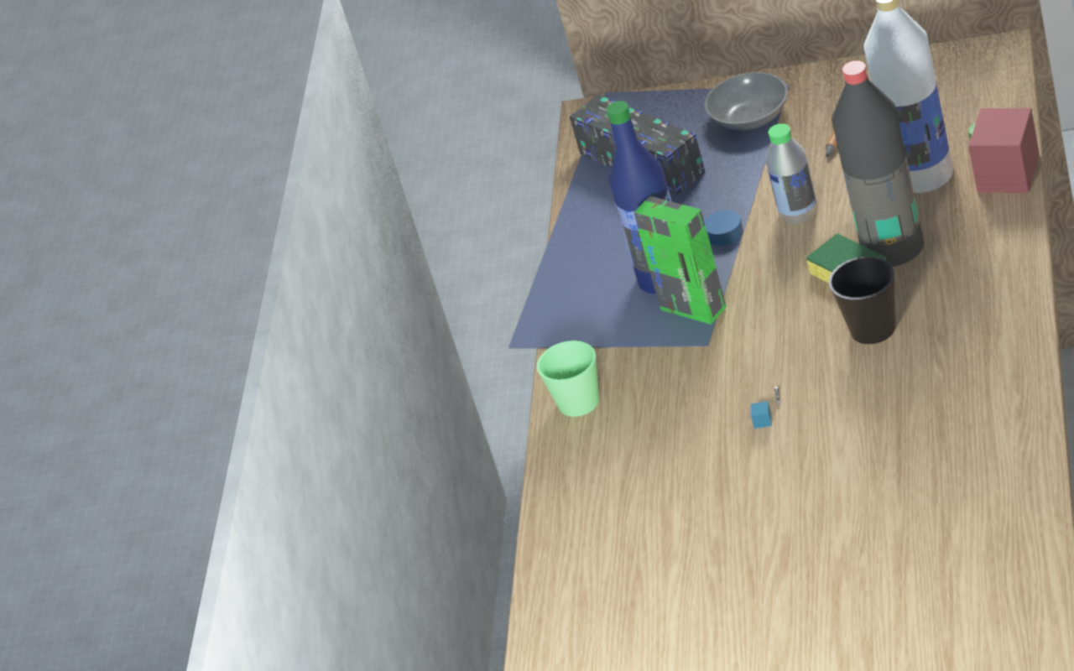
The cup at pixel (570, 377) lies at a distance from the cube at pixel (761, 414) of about 29 cm.
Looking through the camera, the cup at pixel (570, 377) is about 437 cm away.
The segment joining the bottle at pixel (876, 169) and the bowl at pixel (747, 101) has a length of 51 cm.
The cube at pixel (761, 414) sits 422 cm from the camera.
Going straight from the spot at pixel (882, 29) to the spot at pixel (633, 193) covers 41 cm.
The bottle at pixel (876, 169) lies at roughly 432 cm from the camera.
